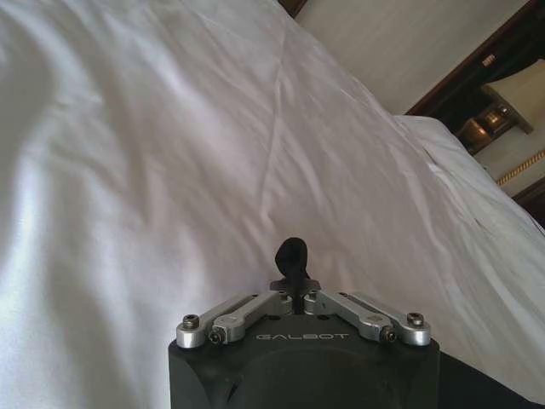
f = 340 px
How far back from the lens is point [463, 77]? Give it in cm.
About 318.0 centimetres
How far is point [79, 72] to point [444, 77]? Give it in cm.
About 376.5 centimetres
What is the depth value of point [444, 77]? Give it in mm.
About 3314 millimetres
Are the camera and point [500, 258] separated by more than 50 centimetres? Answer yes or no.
Yes
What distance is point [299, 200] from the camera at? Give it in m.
About 0.360 metres
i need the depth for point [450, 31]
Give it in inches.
About 120.4 inches
